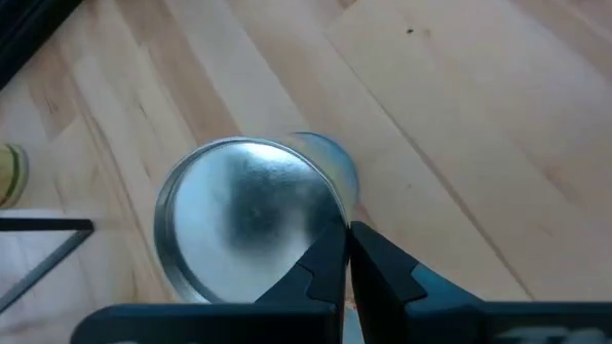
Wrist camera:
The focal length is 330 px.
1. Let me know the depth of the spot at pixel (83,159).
about 11.7 in
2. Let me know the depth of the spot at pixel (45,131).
about 12.7 in
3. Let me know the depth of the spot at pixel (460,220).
about 7.0 in
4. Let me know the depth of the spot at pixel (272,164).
about 4.7 in
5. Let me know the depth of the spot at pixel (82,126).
about 12.0 in
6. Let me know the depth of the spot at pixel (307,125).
about 8.7 in
